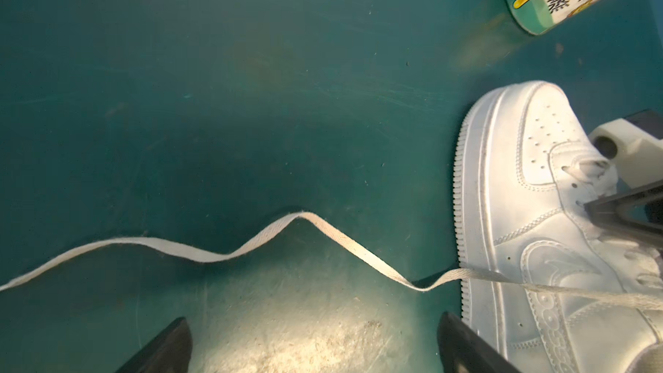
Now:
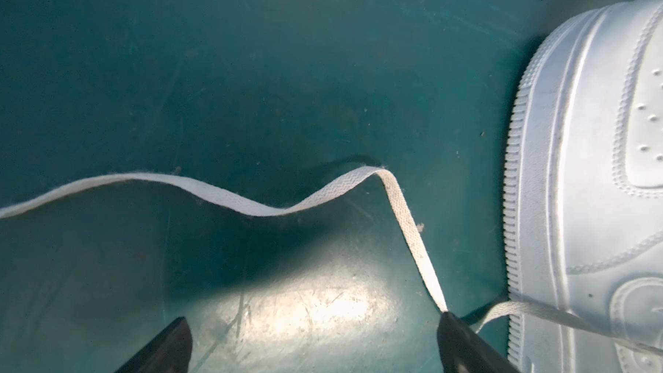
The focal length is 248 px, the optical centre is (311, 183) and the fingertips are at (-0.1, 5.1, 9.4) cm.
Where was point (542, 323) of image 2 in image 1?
[481, 282]
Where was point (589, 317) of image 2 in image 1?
[509, 273]
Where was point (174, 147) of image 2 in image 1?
[141, 215]
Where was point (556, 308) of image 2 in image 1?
[489, 269]
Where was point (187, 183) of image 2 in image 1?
[152, 242]
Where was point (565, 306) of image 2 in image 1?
[494, 267]
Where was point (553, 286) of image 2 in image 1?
[486, 255]
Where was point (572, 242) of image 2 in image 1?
[495, 221]
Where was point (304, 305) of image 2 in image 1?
[258, 323]
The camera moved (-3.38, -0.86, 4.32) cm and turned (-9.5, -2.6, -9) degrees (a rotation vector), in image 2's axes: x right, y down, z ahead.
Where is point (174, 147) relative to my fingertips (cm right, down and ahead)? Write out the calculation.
Same point in image 1: (141, 215)
Lens distortion: small
Without the rotation = (141, 215) rotated by (9.5, 2.6, 9) degrees = (157, 148)
Disparity in x = 157 − 174 = -17 px
Pixels from centre = 157 − 311 = -154 px
Depth = (focal length × move right − pixels from centre × move ahead) / disparity = (248 × (-3.38) − (-154) × 4.32) / (-17) = (-838.24 − (-665.28)) / (-17) = -172.96 / (-17) = 10.2 cm
Right of the camera = (x − centre x) × depth / focal length = (174 − 311) × 10.2 / 248 = -5.6 cm
Down from the camera = (y − centre y) × depth / focal length = (147 − 183) × 10.2 / 248 = -1.5 cm
From the fingertips = (right, down, depth) − fingertips = (-5.6, -1.5, 10.2) − (-0.1, 5.1, 9.4) = (-5.5, -6.6, 0.8) cm
Between the fingers? no
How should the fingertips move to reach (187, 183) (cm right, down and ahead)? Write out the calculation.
Same point in image 1: (152, 242)
Lens distortion: small, but non-square pixels can throw off triangulation
Estimated depth ≈ 11.1 cm
Right of the camera = (x − centre x) × depth / focal length = (187 − 311) × 11.1 / 248 = -5.5 cm
Down from the camera = (y − centre y) × depth / focal length = (183 − 183) × 11.1 / 248 = 0.0 cm
From the fingertips = (right, down, depth) − fingertips = (-5.5, 0.0, 11.1) − (-0.1, 5.1, 9.4) = (-5.4, -5.1, 1.7) cm
Between the fingers? no
